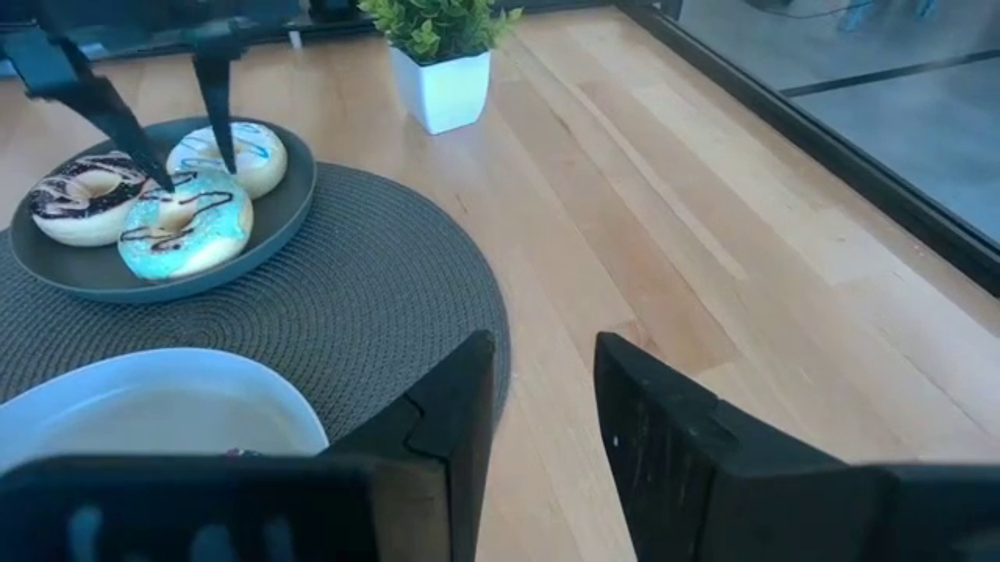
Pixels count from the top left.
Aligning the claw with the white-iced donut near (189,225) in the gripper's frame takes 21.2 cm to the left and 2.4 cm down.
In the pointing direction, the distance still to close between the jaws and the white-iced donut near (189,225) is 22.2 cm.
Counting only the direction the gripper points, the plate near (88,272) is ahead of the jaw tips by 22.1 cm.
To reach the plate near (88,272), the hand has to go left.
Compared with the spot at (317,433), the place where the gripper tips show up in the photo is higher.
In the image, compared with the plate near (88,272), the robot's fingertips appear lower.
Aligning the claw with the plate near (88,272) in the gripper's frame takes 28.7 cm to the left and 5.6 cm down.
